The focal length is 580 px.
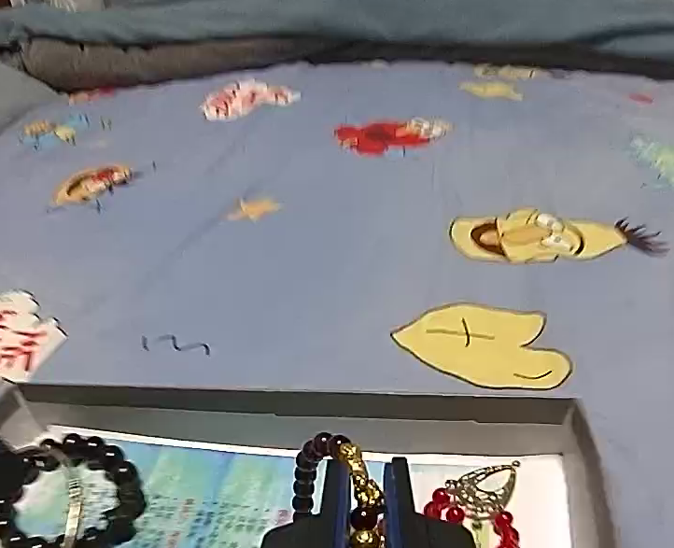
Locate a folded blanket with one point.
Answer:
(414, 17)

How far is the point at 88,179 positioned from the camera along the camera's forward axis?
64.2 cm

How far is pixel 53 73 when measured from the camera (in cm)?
108.7

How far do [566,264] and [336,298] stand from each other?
0.519 feet

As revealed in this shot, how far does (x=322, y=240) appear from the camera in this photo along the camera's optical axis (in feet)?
1.440

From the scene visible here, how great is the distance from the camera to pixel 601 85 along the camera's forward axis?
79.3cm

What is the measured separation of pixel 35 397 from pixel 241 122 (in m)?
0.534

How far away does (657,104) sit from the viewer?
2.279 feet

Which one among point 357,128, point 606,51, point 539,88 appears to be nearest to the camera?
point 357,128

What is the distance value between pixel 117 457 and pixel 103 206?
0.374 m

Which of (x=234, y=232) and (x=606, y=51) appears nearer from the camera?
(x=234, y=232)

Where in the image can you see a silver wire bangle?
(76, 507)

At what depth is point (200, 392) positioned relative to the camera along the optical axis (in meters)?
0.257

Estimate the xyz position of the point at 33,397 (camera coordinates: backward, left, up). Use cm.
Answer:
(-28.2, 17.0, -6.4)

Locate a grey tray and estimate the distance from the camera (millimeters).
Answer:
(574, 422), 214 millimeters

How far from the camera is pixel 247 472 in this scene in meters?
0.250

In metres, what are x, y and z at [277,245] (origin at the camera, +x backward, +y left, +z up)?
(-0.442, 0.046, 0.022)

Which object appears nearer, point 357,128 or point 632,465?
point 632,465

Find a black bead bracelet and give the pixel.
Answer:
(114,467)

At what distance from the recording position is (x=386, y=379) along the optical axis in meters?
0.293

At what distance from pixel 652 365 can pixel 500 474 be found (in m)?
0.118
